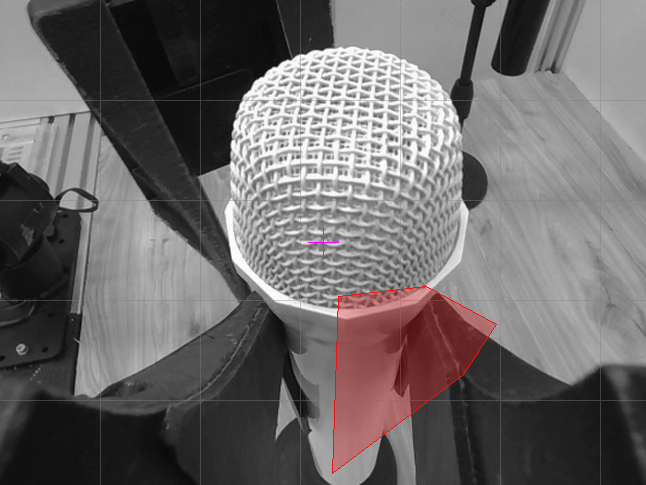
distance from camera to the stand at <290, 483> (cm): 42
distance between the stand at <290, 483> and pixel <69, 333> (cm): 28
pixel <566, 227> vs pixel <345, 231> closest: pixel <345, 231>
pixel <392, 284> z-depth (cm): 9
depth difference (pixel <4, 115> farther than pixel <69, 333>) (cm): 21
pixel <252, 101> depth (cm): 9
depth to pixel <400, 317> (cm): 10
